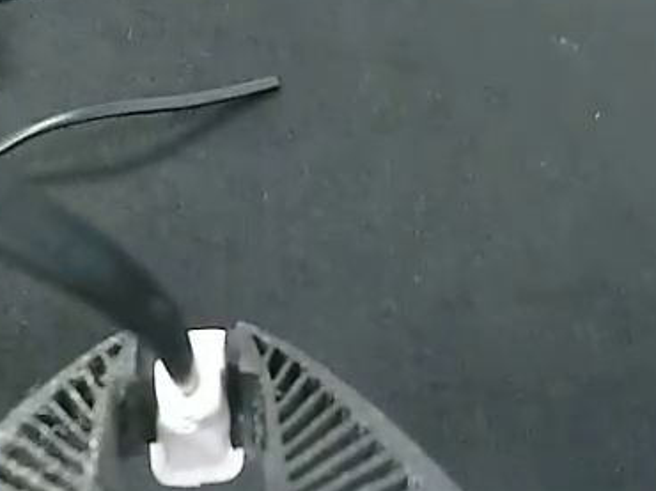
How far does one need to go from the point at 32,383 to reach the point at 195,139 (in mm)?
97

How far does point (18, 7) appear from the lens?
287 millimetres

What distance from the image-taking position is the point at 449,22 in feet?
1.02

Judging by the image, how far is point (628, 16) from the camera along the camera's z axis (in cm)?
32.2

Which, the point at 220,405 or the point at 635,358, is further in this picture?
the point at 635,358

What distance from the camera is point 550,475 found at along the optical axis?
23.0cm

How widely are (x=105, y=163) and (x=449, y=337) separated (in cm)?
12.3

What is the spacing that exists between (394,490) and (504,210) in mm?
187

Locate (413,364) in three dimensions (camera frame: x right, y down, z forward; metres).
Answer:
(0.025, 0.035, 0.241)

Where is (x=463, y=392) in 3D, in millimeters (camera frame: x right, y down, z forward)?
(39, 43, 239)

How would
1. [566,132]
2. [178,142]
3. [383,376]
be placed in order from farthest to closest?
[566,132]
[178,142]
[383,376]

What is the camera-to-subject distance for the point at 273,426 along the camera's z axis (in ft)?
0.35

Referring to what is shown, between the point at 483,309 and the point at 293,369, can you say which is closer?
the point at 293,369

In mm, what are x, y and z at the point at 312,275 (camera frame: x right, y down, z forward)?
(-5, 9, 250)

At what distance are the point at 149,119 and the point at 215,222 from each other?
4.7 cm

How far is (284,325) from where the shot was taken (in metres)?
0.24

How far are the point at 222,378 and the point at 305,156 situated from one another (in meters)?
0.15

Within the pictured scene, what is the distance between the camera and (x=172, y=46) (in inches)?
11.31

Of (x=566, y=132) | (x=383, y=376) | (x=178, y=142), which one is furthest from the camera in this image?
(x=566, y=132)

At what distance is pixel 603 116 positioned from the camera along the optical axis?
11.67 inches

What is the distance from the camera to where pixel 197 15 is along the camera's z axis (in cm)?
29.6

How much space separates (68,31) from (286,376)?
0.694 ft

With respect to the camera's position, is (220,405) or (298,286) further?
(298,286)
